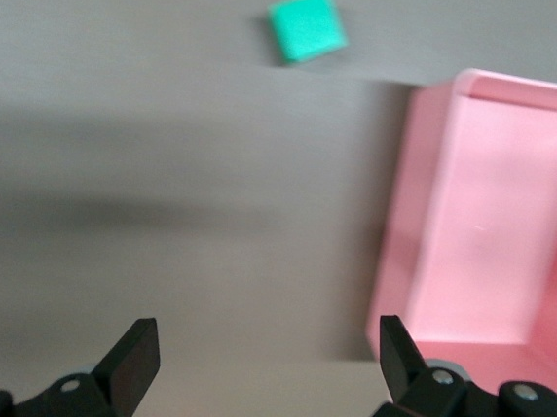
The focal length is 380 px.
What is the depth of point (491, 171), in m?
0.432
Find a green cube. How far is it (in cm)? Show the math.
Position in the image: (308, 28)
Endpoints: (277, 36), (338, 15)
Apparent size = √((338 - 277)² + (36 - 15)²) = 65 px
Physical size ≈ 5.5 cm
Distance = focal length · physical size / apparent size = 380 · 5.5 / 65 = 32.2 cm
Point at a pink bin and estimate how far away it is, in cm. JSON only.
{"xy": [490, 273], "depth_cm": 46.3}
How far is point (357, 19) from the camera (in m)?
0.374
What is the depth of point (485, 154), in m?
0.426
